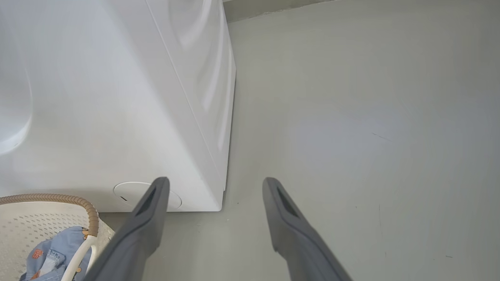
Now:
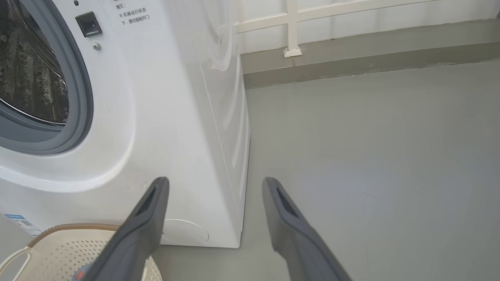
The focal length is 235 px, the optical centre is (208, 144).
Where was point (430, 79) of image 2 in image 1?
out of view
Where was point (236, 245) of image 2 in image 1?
[217, 208]
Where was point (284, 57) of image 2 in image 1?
out of view
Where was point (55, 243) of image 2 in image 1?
[0, 220]
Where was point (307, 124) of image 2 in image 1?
[304, 56]
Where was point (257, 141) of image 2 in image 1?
[244, 82]
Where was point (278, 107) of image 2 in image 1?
[269, 40]
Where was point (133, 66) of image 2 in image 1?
out of view
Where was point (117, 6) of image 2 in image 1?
out of view
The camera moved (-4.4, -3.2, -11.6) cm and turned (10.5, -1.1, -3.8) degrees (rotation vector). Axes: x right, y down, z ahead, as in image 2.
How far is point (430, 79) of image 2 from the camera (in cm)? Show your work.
Same point in image 1: out of view, so can't triangulate
Depth by eye ≈ 76.0 cm
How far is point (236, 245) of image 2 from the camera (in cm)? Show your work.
Same point in image 1: (217, 208)
Lens distortion: small
Corrected for the turn = (217, 208) rotated by (-10.5, 1.1, 3.8) degrees = (216, 258)
Parallax in x = 216 - 236 = -20 px
Pixels from centre = 216 - 208 = 8 px
Depth = (focal length · move right - pixels from centre · move ahead) / parallax = (235 · (-4.4) - 8 · (-11.6)) / (-20) = (-1034 - (-92.8)) / (-20) = -941.2 / (-20) = 47.1 cm
